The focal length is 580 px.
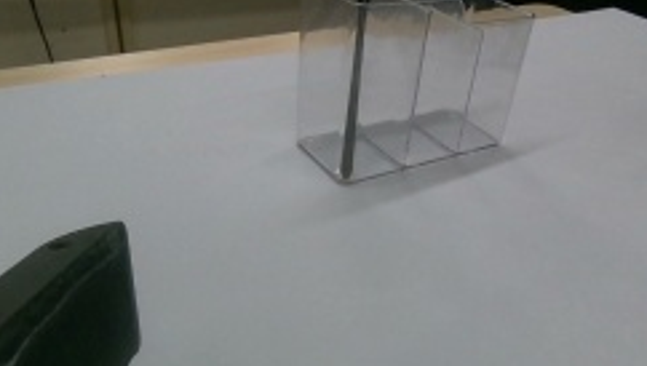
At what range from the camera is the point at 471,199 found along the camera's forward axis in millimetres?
323

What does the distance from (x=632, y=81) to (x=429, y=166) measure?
263mm

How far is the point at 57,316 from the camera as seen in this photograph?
0.225ft

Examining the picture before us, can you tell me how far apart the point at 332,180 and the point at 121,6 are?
51.96 inches

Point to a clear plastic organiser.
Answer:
[415, 86]

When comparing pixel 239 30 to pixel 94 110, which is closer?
pixel 94 110

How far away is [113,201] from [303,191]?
3.87 inches

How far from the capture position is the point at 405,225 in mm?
298

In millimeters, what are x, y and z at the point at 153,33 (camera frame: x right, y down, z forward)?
(-441, -389, 1546)

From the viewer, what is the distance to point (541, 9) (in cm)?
76.0

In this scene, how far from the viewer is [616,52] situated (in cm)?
56.2

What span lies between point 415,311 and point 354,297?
0.088 feet

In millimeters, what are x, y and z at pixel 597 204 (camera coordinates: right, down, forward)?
(157, 12, 325)

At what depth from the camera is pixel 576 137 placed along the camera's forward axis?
0.396 metres

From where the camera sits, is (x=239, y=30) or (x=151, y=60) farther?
(x=239, y=30)

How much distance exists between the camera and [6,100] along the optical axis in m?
0.387

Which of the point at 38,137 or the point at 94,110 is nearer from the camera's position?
the point at 38,137

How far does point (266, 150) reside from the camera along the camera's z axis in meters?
0.352
